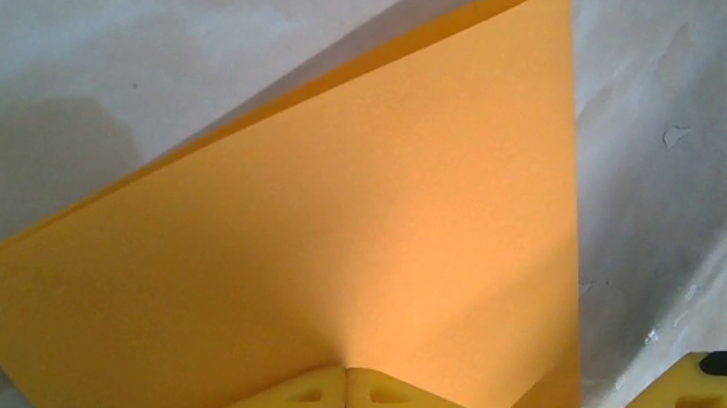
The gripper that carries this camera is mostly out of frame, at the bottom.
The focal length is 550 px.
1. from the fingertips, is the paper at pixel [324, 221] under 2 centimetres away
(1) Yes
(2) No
2
